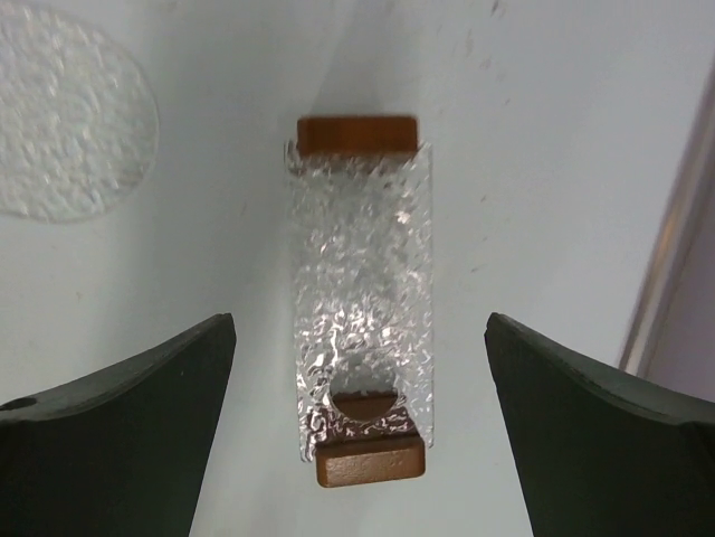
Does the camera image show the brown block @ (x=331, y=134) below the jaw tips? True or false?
False.

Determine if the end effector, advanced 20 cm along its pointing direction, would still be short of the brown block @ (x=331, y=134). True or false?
false

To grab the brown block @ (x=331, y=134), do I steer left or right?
Relative to the end effector, the brown block @ (x=331, y=134) falls on the left.

